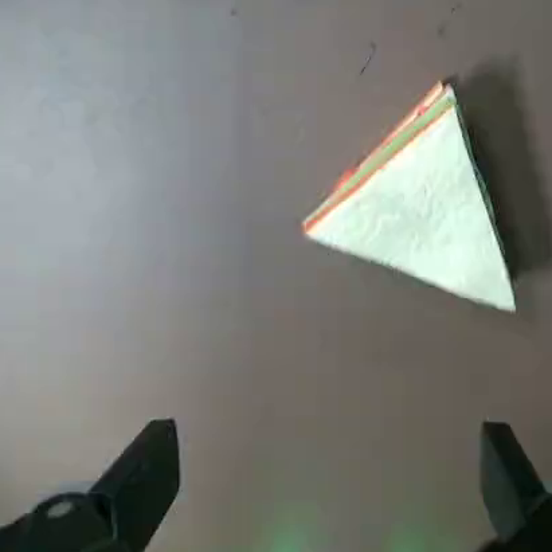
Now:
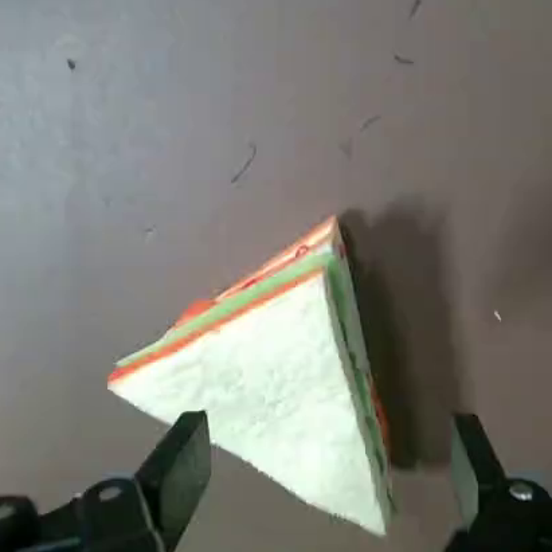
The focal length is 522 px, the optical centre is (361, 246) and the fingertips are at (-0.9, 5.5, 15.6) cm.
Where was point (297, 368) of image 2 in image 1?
[443, 183]
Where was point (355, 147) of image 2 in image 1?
[447, 28]
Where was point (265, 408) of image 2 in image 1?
[421, 222]
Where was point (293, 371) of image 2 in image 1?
[440, 186]
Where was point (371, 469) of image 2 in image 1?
[501, 254]
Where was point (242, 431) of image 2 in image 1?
[407, 245]
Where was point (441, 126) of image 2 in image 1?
[507, 0]
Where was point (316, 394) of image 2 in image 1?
[457, 200]
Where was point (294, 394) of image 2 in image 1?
[441, 204]
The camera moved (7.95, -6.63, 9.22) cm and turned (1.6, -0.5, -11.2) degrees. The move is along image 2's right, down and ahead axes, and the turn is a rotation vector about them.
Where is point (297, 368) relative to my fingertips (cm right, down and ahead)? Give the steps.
Same point in image 1: (443, 183)
Lens distortion: small
Without the rotation = (443, 183) rotated by (-1.6, 0.5, 11.2) degrees = (457, 215)
Parallax in x = 457 − 297 = 160 px
Pixels from centre = 457 − 361 = 96 px
Depth = (focal length × move right − pixels from centre × move ahead) / parallax = (522 × 7.95 − 96 × 9.22) / 160 = (4149.9 − 885.12) / 160 = 3264.78 / 160 = 20.4 cm
Right of the camera = (x − centre x) × depth / focal length = (297 − 361) × 20.4 / 522 = -2.5 cm
Down from the camera = (y − centre y) × depth / focal length = (368 − 246) × 20.4 / 522 = 4.8 cm
Offset = (right, down, depth) − fingertips = (-2.5, 4.8, 20.4) − (-0.9, 5.5, 15.6) = (-1.6, -0.7, 4.8) cm
Between the fingers? no
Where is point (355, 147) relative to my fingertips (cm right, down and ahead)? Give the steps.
Same point in image 1: (447, 28)
Lens distortion: small
Without the rotation = (447, 28) rotated by (-1.6, 0.5, 11.2) degrees = (490, 65)
Parallax in x = 490 − 355 = 135 px
Pixels from centre = 490 − 361 = 129 px
Depth = (focal length × move right − pixels from centre × move ahead) / parallax = (522 × 7.95 − 129 × 9.22) / 135 = (4149.9 − 1189.38) / 135 = 2960.52 / 135 = 21.9 cm
Right of the camera = (x − centre x) × depth / focal length = (355 − 361) × 21.9 / 522 = -0.3 cm
Down from the camera = (y − centre y) × depth / focal length = (147 − 246) × 21.9 / 522 = -4.2 cm
Offset = (right, down, depth) − fingertips = (-0.3, -4.2, 21.9) − (-0.9, 5.5, 15.6) = (0.6, -9.7, 6.3) cm
Between the fingers? no
